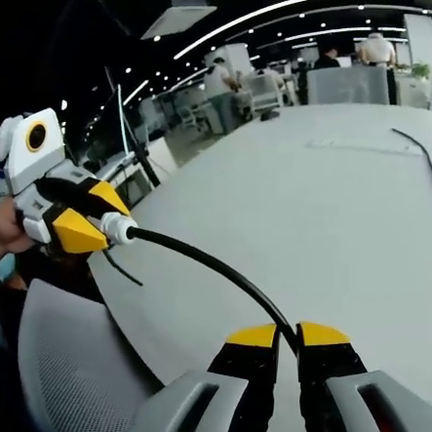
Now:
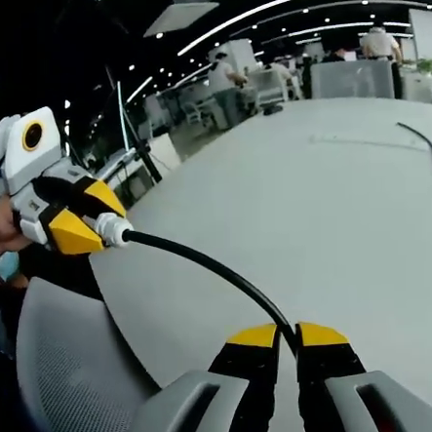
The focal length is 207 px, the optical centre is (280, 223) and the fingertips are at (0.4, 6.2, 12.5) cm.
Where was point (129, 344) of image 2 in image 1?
[131, 344]
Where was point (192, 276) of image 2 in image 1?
[197, 276]
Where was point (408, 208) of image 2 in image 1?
[402, 211]
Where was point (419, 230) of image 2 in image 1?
[414, 232]
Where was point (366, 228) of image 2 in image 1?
[363, 231]
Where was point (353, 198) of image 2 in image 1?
[350, 202]
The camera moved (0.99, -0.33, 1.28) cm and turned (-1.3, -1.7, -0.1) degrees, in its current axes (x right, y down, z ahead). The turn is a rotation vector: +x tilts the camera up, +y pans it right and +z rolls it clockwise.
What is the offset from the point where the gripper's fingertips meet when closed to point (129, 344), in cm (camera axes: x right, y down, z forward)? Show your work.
Match in image 1: (131, 344)
Lens distortion: too large to triangulate
Depth ≈ 19.3 cm
Right of the camera ≈ -21.2 cm
Down from the camera ≈ 17.0 cm
From the fingertips = (right, down, depth) − fingertips = (-21.2, 17.0, 19.3) − (0.4, 6.2, 12.5) = (-21.6, 10.8, 6.8) cm
Would the fingertips close on that exact spot? no
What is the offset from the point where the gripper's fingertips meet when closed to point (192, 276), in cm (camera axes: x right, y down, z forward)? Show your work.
Match in image 1: (197, 276)
Lens distortion: too large to triangulate
Depth ≈ 26.6 cm
Right of the camera ≈ -12.3 cm
Down from the camera ≈ 7.4 cm
From the fingertips = (right, down, depth) − fingertips = (-12.3, 7.4, 26.6) − (0.4, 6.2, 12.5) = (-12.7, 1.2, 14.1) cm
Would the fingertips close on that exact spot? no
